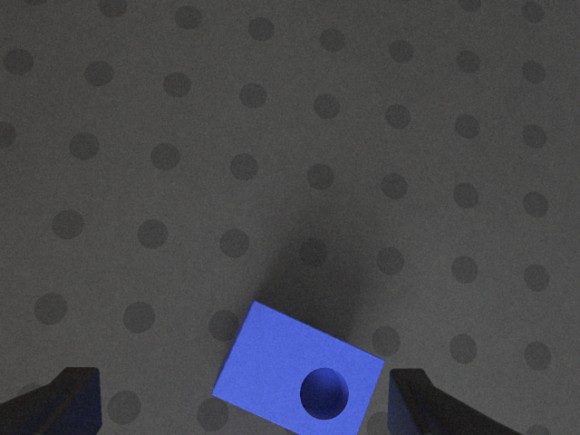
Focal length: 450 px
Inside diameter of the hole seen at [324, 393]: 2.3cm
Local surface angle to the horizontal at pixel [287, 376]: 0°
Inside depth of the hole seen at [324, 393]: 1.9cm
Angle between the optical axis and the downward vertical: 13°
